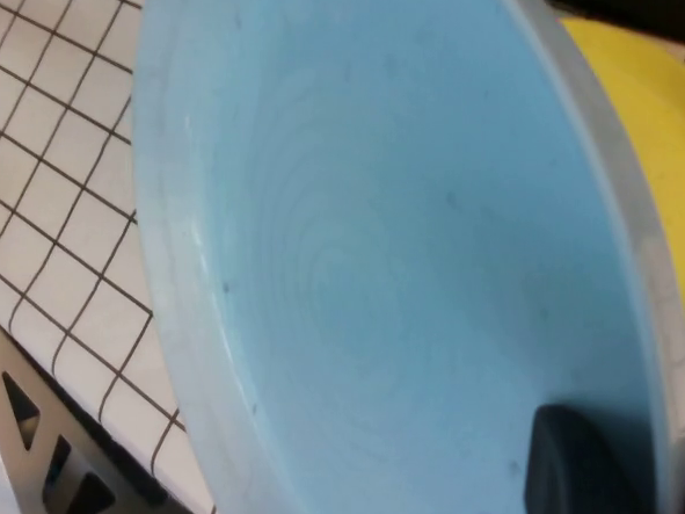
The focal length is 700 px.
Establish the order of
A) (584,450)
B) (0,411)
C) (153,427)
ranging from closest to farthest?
1. (584,450)
2. (153,427)
3. (0,411)

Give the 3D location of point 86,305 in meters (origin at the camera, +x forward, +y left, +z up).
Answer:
(0.500, 0.184, -0.035)

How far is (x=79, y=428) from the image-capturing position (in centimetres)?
67.3

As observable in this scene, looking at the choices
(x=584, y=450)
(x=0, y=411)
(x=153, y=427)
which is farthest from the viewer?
(x=0, y=411)

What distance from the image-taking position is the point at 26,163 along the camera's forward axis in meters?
0.552

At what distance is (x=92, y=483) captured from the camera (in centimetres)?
67.4

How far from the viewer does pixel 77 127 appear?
1.753 feet

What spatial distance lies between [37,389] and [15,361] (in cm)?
3.5

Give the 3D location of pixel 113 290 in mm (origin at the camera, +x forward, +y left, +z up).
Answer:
(491, 162, -24)

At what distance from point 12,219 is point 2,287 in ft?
0.175

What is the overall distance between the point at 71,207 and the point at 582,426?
1.592ft

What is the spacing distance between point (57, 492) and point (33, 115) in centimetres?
35.0

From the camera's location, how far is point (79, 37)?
1.803 feet

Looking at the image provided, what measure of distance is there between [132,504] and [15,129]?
35.4 cm

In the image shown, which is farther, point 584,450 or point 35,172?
point 35,172

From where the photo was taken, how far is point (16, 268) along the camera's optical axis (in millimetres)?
538

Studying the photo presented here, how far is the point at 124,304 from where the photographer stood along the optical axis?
484mm

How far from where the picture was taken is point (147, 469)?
452 millimetres

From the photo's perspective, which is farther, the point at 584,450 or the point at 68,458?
the point at 68,458

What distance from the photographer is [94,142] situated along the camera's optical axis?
1.719ft

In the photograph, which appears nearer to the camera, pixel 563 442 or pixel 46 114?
pixel 563 442

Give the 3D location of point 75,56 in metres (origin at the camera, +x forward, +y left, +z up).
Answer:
(0.548, 0.209, 0.157)

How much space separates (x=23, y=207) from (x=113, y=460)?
26.9 cm
